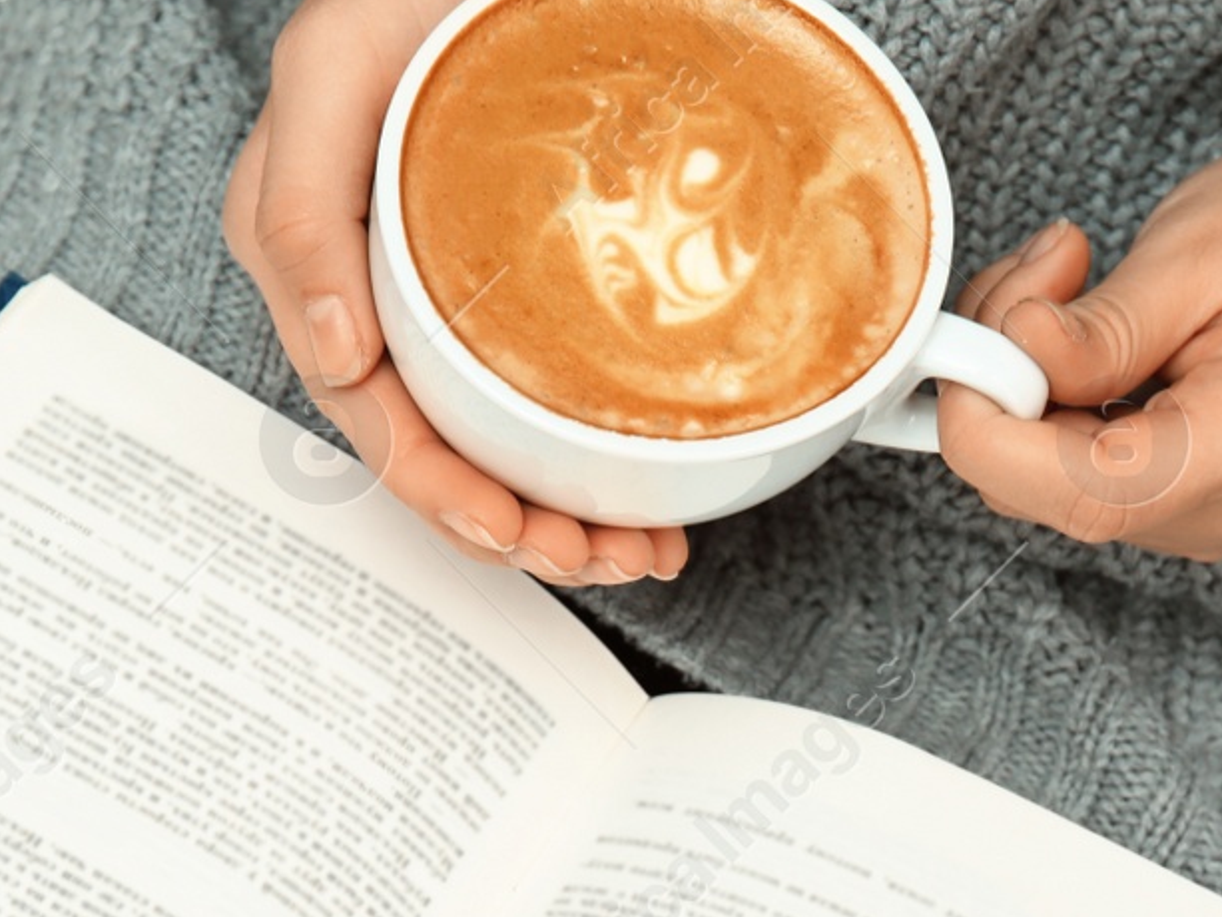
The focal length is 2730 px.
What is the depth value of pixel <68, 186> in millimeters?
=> Depth: 503 mm.
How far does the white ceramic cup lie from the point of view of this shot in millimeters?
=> The white ceramic cup sits about 399 mm away.
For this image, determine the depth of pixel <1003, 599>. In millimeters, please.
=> Roughly 499 mm from the viewpoint.
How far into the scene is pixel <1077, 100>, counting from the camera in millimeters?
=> About 472 mm.
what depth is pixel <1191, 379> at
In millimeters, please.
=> Approximately 447 mm.
